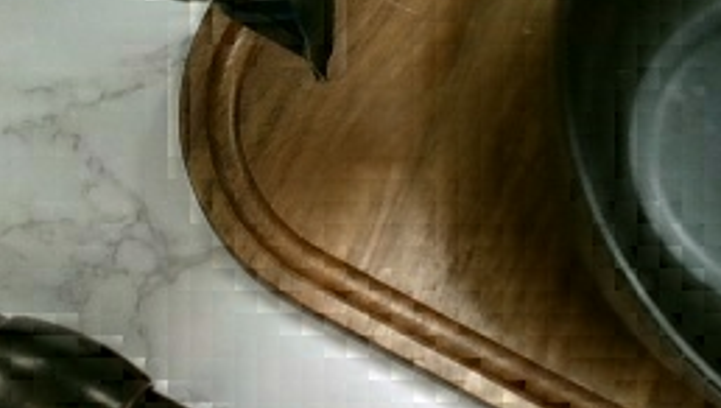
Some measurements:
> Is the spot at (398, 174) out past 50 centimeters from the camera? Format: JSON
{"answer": false}
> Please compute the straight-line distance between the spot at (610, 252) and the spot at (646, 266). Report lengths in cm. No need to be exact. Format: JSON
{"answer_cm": 7}
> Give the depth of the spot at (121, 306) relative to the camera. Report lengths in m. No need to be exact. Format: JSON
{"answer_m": 0.24}
